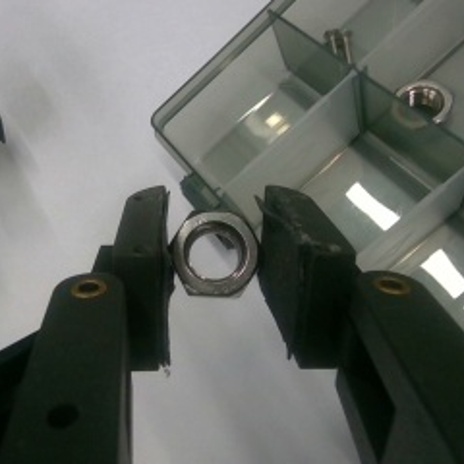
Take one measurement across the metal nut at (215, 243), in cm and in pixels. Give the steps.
Physical span ~ 1.8 cm
Edge pixels: (215, 213), (215, 294)
Span in pixels = 294 - 213 = 81 px
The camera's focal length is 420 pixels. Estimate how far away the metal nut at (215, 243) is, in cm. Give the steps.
Distance = focal length * physical span / span in pixels = 420 * 1.8 / 81 = 9.3 cm
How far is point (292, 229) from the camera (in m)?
0.083
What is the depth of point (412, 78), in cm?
16.8
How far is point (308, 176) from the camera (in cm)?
17.6
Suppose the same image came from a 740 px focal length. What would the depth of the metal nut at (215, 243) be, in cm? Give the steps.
Distance = focal length * physical span / span in pixels = 740 * 1.8 / 81 = 16.4 cm
